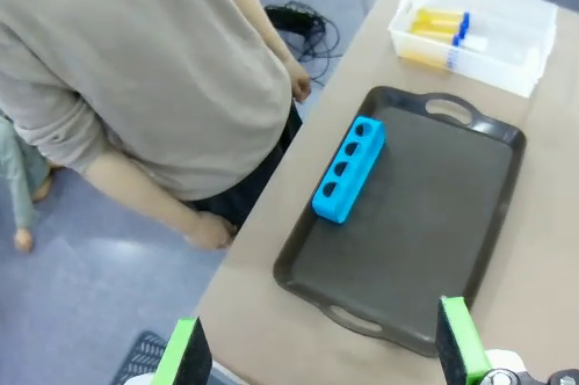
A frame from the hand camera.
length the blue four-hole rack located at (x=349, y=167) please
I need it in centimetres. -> 17.7 cm
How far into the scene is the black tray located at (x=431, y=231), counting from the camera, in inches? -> 23.9 in
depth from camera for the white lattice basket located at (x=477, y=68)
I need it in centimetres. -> 66.5 cm
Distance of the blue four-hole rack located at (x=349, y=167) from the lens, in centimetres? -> 63.5 cm
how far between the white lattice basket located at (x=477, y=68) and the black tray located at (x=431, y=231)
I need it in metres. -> 0.308 m
